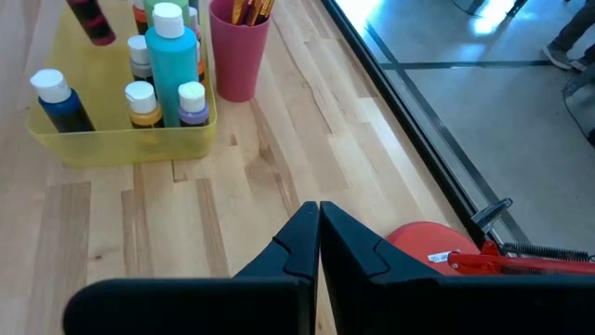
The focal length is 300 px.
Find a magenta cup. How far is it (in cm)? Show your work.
Position in the image: (238, 40)
Opposite edges: (214, 51), (263, 51)
Size in the image = 263 - 214 = 49 px
Actual size ≈ 6.4 cm
Depth = focal length * actual size / size in the image = 300 * 6.4 / 49 = 39.2 cm
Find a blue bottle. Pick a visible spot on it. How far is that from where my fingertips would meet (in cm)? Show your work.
Where the fingertips would meet: pixel (325, 216), depth ≈ 10.9 cm
Blue bottle: pixel (170, 37), depth ≈ 29.5 cm
Forward = object depth - fingertip depth = 29.5 - 10.9 = 18.6 cm
Right of the fingertips ≈ -13.3 cm
Down from the fingertips ≈ -14.2 cm
Straight-line distance = sqrt(forward^2 + right^2 + down^2) = sqrt(18.6^2 + (-13.3)^2 + (-14.2)^2) = 26.9 cm
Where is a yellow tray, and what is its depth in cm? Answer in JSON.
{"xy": [94, 66], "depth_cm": 44.4}
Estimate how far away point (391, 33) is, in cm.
238.6
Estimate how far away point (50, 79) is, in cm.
28.9
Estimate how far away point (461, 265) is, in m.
0.302
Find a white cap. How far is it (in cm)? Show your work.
Position in the image: (48, 82)
Opposite edges: (41, 70), (60, 101)
Size in the image = sqrt((60 - 41)^2 + (101 - 70)^2) = 36 px
Actual size ≈ 3.3 cm
Depth = focal length * actual size / size in the image = 300 * 3.3 / 36 = 27.5 cm
